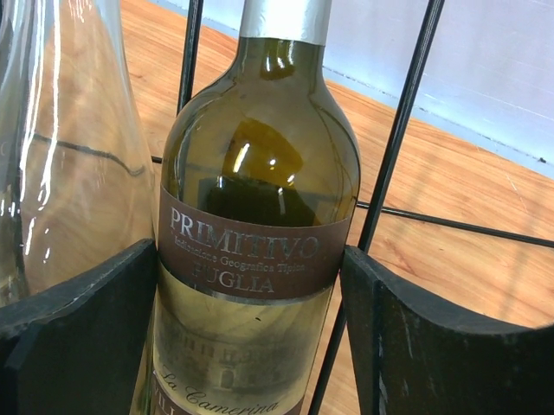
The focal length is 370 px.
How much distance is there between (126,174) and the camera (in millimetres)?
151

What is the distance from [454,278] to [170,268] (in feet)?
0.768

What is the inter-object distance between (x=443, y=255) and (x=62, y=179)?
26.2 centimetres

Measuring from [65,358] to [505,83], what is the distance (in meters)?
0.354

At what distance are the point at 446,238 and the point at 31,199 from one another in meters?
0.277

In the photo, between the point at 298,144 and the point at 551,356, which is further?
the point at 298,144

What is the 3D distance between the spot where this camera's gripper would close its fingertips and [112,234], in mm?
57

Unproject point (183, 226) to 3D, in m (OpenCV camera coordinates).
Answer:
(-0.028, 0.006, 0.110)

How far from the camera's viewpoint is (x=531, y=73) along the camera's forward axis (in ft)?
0.957

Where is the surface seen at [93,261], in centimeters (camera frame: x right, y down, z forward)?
(-7.4, 2.2, 14.6)

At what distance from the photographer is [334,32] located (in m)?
0.355

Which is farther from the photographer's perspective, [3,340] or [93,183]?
[93,183]

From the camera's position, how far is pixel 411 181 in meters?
0.317

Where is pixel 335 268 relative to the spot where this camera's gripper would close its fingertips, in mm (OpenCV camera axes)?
(31, 4, -21)

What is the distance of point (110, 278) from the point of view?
101mm

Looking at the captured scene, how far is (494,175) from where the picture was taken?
0.321 meters

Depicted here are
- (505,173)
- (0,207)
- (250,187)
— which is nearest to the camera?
(250,187)

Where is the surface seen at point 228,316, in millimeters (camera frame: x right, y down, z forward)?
(-15, 35, 118)

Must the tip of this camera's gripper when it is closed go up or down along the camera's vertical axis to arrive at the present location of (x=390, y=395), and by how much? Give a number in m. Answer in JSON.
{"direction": "down", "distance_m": 0.028}

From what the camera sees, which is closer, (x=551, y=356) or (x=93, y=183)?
(x=551, y=356)

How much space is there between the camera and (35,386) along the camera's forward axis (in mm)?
68

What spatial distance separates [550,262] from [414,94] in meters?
0.236

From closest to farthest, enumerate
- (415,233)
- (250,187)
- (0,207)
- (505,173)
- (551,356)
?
(551,356) → (250,187) → (0,207) → (415,233) → (505,173)

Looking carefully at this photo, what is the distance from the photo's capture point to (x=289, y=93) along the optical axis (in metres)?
0.101

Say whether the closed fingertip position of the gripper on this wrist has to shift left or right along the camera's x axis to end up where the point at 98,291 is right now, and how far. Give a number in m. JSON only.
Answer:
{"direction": "left", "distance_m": 0.034}

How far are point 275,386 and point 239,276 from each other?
51 mm

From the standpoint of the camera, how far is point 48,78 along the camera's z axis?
0.419 feet
